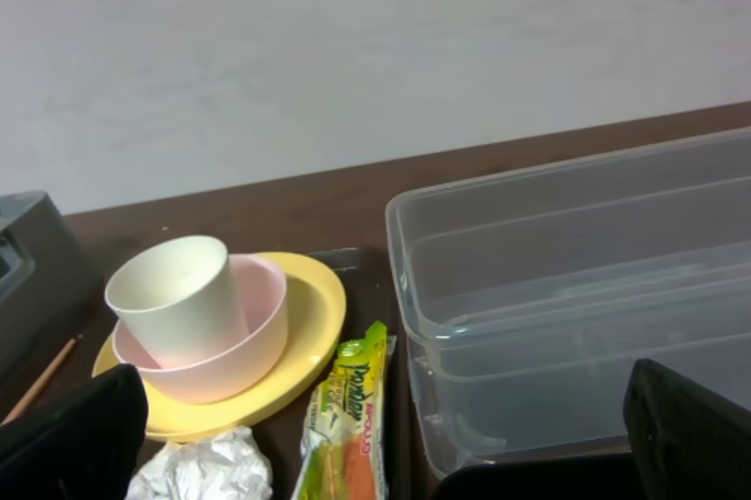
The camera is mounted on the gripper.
Operator: which way to slide the bowl at pixel (202,382) so it lines up with the gripper, left or right in the photo?
Robot: Right.
Operator: Does the distance from the fingertips to the white cup, in a straight line, come to more than 36 cm? (Y/N)
Robot: N.
